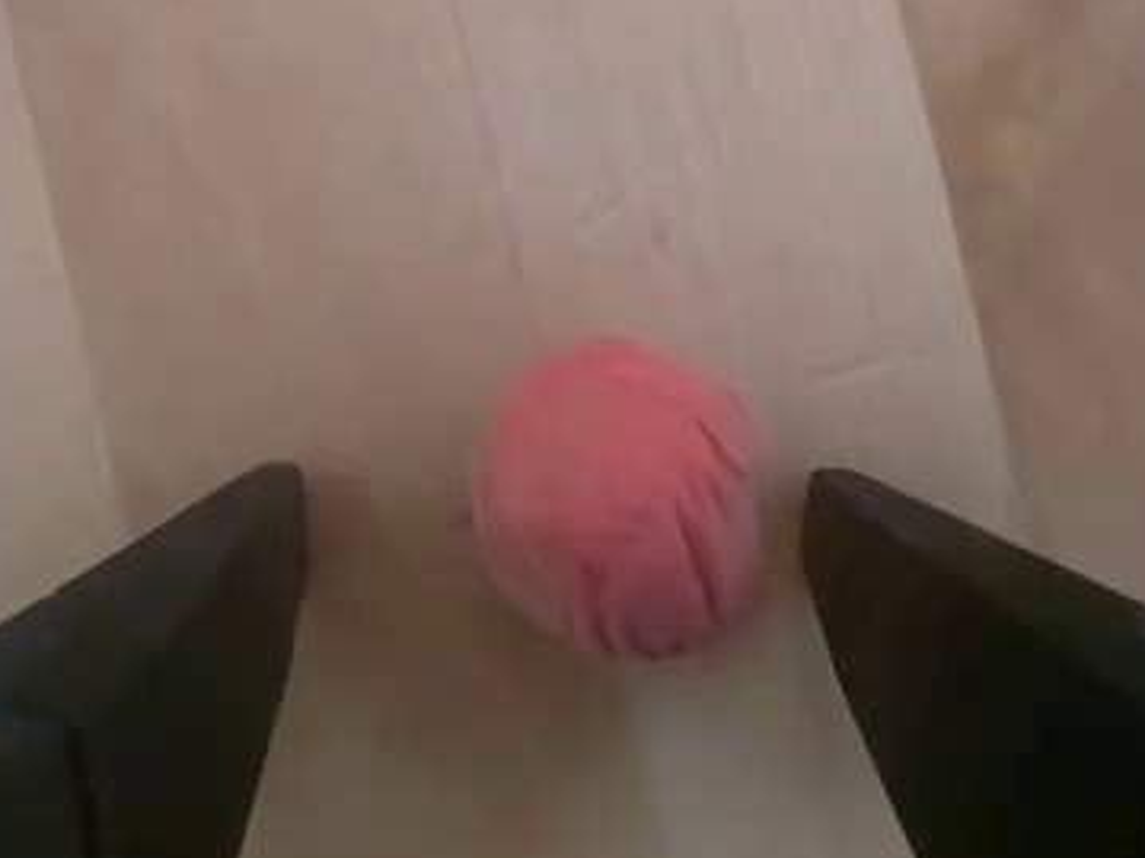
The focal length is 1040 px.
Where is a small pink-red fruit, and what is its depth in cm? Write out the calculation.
Pixel: (613, 499)
Edge pixels: (593, 338), (633, 654)
Apparent span = √((633 - 593)² + (654 - 338)²) = 319 px
Actual span ≈ 3.1 cm
Depth = focal length · actual span / apparent span = 1040 · 3.1 / 319 = 10.1 cm
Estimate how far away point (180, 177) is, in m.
0.108
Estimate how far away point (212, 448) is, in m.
0.108
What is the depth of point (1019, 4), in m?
0.108
